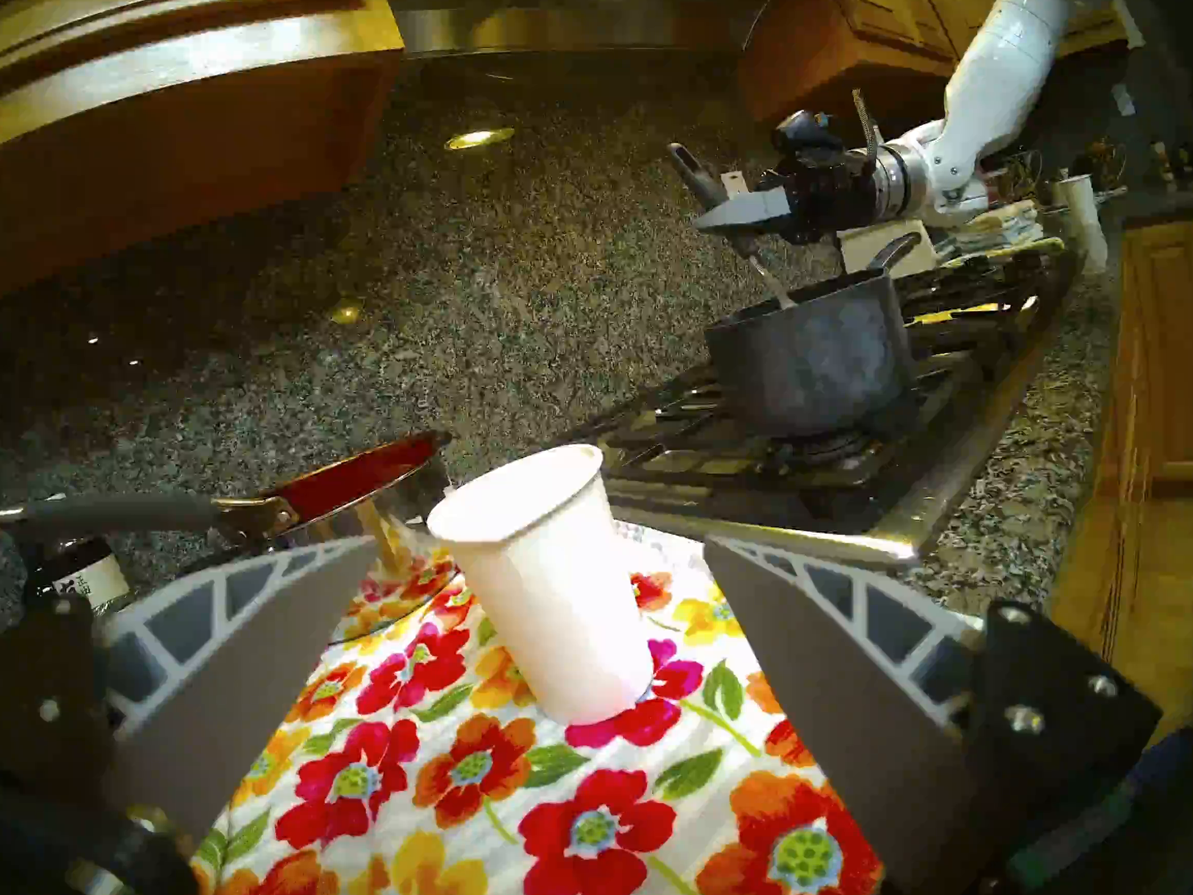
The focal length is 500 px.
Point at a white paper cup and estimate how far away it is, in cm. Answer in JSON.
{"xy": [543, 582], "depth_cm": 18.9}
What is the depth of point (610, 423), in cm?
69.4
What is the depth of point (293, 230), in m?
0.62
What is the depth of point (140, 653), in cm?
6.0
